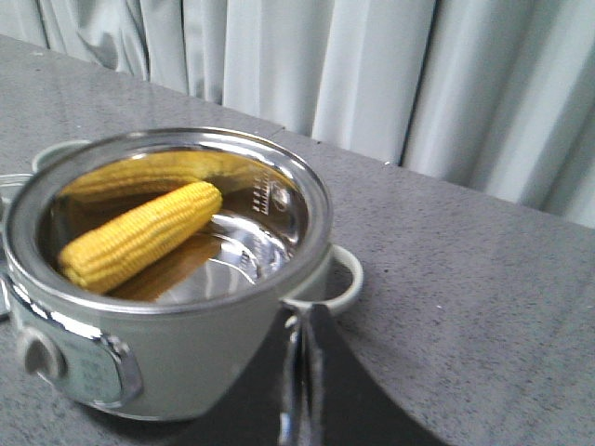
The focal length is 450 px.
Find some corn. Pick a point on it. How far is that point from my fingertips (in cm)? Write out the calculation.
Where the fingertips would meet: at (303, 336), depth ≈ 11.7 cm
Corn: at (110, 253), depth ≈ 35.9 cm
Ahead = object depth - fingertip depth = 35.9 - 11.7 = 24.2 cm
Right of the fingertips ≈ -15.0 cm
Down from the fingertips ≈ -0.1 cm
Total distance = √(ahead² + right² + down²) = √(24.2² + (-15.0)² + (-0.1)²) = 28.5 cm
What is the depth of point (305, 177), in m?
0.398
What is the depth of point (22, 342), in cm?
28.4
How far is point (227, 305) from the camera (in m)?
0.271
